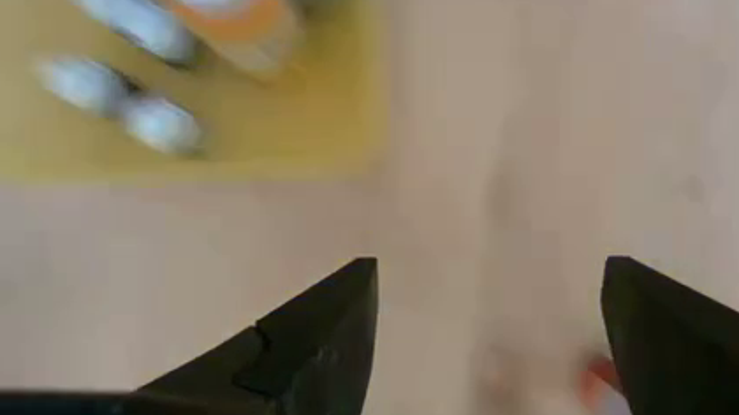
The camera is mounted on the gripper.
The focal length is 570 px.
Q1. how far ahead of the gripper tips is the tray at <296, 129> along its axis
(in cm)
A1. 13.9 centimetres

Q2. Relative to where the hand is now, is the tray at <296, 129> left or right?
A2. left

